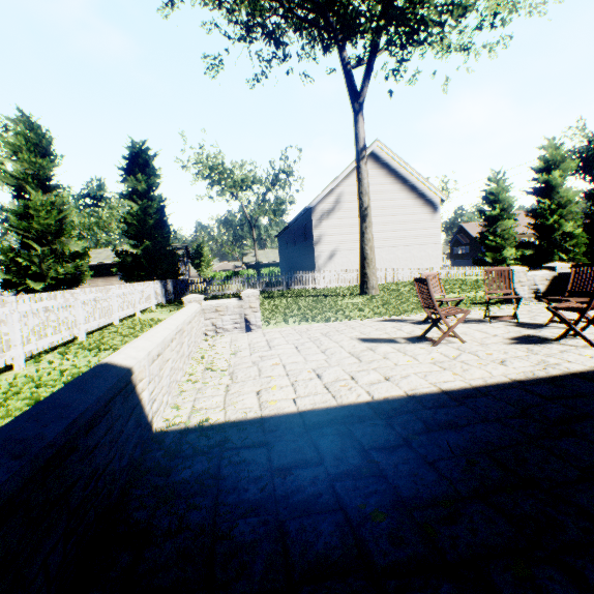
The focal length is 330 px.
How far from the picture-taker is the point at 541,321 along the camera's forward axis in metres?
6.85

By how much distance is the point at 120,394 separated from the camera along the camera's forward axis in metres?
2.37

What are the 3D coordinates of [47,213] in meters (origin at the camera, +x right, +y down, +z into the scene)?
(-17.29, -5.75, 22.38)

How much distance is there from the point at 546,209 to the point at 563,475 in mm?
31454

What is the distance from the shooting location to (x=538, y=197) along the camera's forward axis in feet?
88.5

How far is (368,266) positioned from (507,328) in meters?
8.81

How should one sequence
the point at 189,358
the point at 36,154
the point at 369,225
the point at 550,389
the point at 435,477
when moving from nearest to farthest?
the point at 435,477 → the point at 550,389 → the point at 189,358 → the point at 369,225 → the point at 36,154

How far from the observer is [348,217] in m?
24.8

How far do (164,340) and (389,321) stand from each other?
18.9 ft

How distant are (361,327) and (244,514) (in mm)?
5930

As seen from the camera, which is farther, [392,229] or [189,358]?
[392,229]

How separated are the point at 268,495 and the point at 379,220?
25.0 meters

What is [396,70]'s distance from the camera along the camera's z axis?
1348 centimetres

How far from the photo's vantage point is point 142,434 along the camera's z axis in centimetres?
277

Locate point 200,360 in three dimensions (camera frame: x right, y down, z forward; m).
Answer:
(-1.67, 1.10, 5.63)

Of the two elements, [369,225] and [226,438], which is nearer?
[226,438]

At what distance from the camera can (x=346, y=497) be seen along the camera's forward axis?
6.81 feet

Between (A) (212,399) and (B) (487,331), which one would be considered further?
(B) (487,331)

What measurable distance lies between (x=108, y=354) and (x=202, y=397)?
4208 millimetres

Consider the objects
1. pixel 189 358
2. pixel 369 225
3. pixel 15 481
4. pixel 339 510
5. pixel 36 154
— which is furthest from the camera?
pixel 36 154

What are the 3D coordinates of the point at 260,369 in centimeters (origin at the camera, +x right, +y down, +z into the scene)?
(-55, 108, 488)

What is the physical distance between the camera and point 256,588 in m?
1.51

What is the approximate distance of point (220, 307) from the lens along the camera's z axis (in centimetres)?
788
